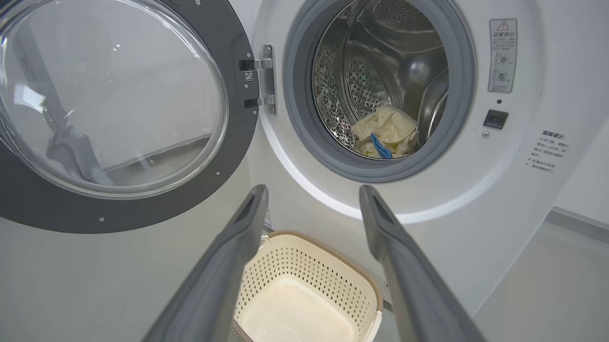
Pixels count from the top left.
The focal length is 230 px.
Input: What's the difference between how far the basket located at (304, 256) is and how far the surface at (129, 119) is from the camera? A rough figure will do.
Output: By about 21 centimeters.
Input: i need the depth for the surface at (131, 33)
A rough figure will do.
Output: Maybe 30 centimeters.
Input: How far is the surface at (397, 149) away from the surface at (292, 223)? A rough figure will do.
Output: Around 31 centimeters.
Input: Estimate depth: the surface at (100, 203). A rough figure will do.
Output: That's 34 centimeters.
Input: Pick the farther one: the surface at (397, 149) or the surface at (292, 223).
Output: That would be the surface at (292, 223).
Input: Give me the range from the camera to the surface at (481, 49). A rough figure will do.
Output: Looks like 26 centimeters.
